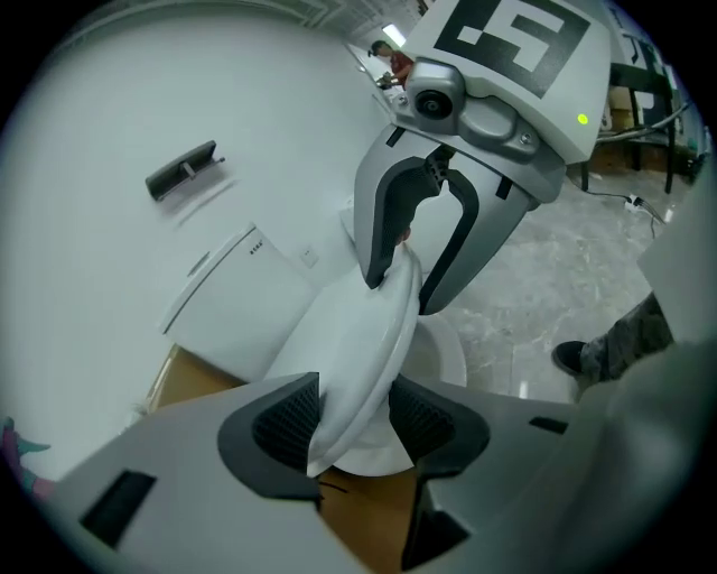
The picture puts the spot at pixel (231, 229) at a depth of 56.2 cm.
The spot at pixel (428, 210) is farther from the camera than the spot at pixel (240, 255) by 28.0 cm.
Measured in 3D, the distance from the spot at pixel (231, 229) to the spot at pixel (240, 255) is 30.5 cm.
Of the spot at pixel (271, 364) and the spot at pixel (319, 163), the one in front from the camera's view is the spot at pixel (271, 364).
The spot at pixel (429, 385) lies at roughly 6.2 cm from the camera.
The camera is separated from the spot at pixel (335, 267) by 96.2 cm.
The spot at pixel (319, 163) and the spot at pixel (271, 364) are 108.1 cm apart.
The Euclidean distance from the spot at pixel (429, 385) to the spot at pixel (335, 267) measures 92.9 cm.
